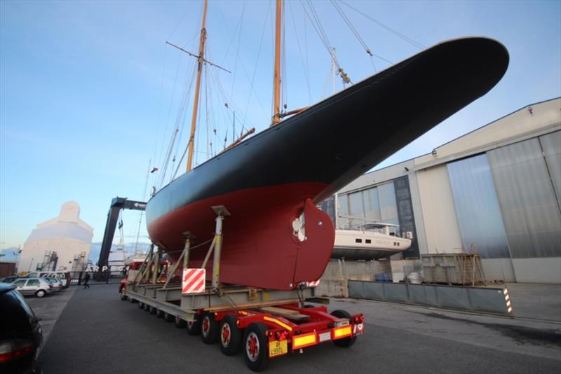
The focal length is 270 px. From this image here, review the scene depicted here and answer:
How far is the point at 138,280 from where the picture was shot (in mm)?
9047

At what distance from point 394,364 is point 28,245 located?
179 ft

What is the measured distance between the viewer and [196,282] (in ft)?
16.6

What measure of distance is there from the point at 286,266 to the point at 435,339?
3.45 m

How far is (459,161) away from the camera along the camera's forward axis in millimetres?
21219

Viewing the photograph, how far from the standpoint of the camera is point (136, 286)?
8.74 meters

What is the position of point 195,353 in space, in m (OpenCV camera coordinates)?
(-1.46, 2.85, 4.59)

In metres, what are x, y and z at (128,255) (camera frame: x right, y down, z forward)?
(-28.16, 12.81, 49.81)

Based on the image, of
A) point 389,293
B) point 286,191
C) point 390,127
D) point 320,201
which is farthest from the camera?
point 389,293

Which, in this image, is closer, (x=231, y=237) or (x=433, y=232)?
(x=231, y=237)

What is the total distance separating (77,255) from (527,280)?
53.9 meters

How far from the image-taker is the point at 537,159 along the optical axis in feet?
56.0

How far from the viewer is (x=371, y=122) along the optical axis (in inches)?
175

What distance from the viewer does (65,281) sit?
18859 mm

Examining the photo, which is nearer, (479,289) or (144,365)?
(144,365)

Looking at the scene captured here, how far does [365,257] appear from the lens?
2191 centimetres

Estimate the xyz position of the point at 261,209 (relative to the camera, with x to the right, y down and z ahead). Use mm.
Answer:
(-393, 482, 5680)

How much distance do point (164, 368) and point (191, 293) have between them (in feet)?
4.25

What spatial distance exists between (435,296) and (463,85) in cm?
813

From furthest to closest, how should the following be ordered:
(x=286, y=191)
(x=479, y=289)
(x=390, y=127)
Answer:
(x=479, y=289), (x=286, y=191), (x=390, y=127)

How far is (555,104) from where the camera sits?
55.2ft

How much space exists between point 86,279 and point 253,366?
2134 cm

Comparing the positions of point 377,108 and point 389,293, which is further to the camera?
point 389,293
